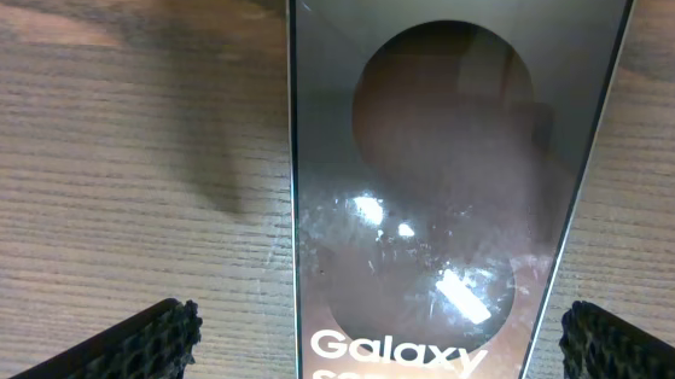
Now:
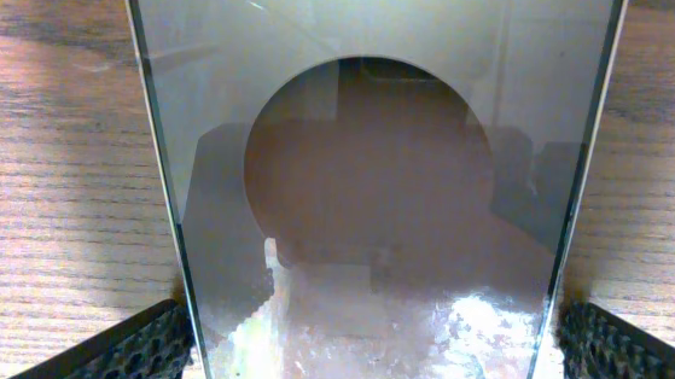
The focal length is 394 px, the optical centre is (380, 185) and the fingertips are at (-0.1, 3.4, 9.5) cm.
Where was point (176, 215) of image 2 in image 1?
[295, 127]
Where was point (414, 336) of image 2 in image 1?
[464, 242]
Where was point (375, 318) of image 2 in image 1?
[435, 226]
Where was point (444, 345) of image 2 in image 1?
[486, 252]
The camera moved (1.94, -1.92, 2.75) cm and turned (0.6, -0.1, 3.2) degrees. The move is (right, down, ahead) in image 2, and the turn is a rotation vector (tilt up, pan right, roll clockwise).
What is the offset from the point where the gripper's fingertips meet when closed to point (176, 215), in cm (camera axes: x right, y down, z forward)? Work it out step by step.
Match in image 1: (295, 127)
Lens distortion: small
With the camera's turn undone = (295, 127) rotated by (-0.6, 0.1, -3.2) degrees = (293, 136)
Parallax in x = 293 - 176 = 117 px
Pixels from centre = 293 - 380 = -87 px
Depth = (focal length * move right - pixels from centre * move ahead) / parallax = (394 * 1.94 - (-87) * 2.75) / 117 = (764.36 - (-239.25)) / 117 = 1003.61 / 117 = 8.6 cm
Right of the camera = (x - centre x) * depth / focal length = (176 - 380) * 8.6 / 394 = -4.5 cm
Down from the camera = (y - centre y) * depth / focal length = (215 - 185) * 8.6 / 394 = 0.7 cm
Offset = (right, down, depth) - fingertips = (-4.5, 0.7, 8.6) - (-0.1, 3.4, 9.5) = (-4.4, -2.7, -0.9) cm
Between the fingers? no
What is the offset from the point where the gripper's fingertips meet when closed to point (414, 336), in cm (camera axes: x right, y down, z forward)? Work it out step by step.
Match in image 1: (464, 242)
Lens distortion: small
With the camera's turn undone = (464, 242) rotated by (-0.6, 0.1, -3.2) degrees = (468, 241)
Parallax in y = 241 - 336 = -95 px
Pixels from centre = 241 - 185 = 56 px
Depth = (focal length * move down - pixels from centre * move ahead) / parallax = (394 * (-1.92) - 56 * 2.75) / (-95) = (-756.48 - 154) / (-95) = -910.48 / (-95) = 9.6 cm
Right of the camera = (x - centre x) * depth / focal length = (414 - 380) * 9.6 / 394 = 0.8 cm
Down from the camera = (y - centre y) * depth / focal length = (336 - 185) * 9.6 / 394 = 3.7 cm
Offset = (right, down, depth) - fingertips = (0.8, 3.7, 9.6) - (-0.1, 3.4, 9.5) = (0.9, 0.3, 0.1) cm
Between the fingers? yes
